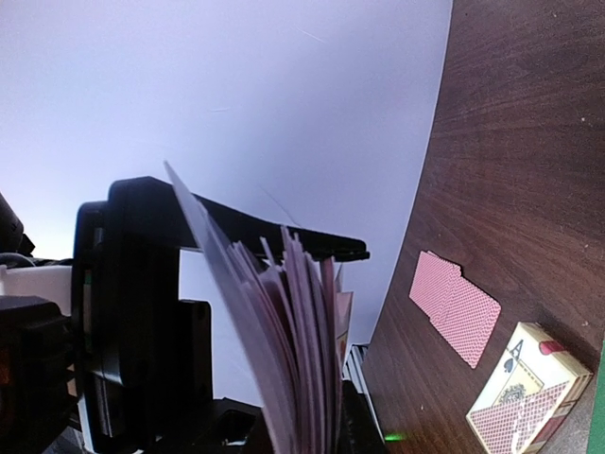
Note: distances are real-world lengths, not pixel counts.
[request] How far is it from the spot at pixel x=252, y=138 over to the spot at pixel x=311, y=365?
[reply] 440 millimetres
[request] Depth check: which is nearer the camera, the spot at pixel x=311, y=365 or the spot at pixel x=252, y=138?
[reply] the spot at pixel x=311, y=365
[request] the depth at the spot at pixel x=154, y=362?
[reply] 98 millimetres
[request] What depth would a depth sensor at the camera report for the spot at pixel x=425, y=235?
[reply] 396 millimetres
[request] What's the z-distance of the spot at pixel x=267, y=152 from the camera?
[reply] 487 millimetres
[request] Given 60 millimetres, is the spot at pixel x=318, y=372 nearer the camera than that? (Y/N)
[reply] N
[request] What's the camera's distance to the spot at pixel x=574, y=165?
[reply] 171 millimetres
